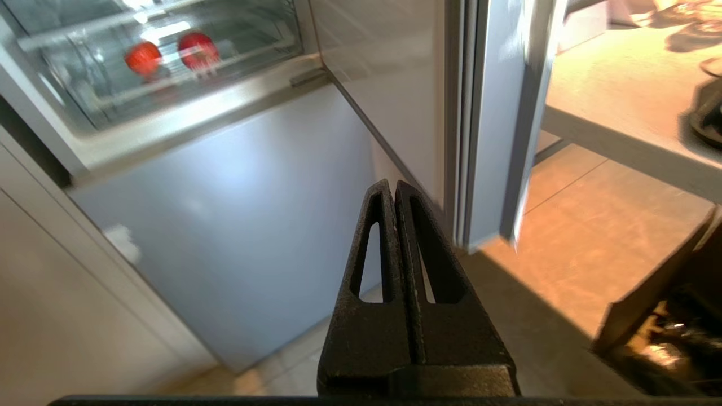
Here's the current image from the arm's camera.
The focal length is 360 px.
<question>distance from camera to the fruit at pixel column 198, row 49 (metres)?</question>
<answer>0.757 m.</answer>
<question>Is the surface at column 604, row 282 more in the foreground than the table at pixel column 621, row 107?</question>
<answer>Nope.</answer>
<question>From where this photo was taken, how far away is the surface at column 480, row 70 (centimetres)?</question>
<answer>27.3 cm.</answer>
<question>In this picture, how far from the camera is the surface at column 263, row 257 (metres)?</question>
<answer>0.955 m.</answer>
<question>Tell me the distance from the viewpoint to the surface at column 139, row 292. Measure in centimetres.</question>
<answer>91.3 cm.</answer>
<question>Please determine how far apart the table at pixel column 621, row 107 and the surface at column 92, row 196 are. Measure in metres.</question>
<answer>0.861 m.</answer>
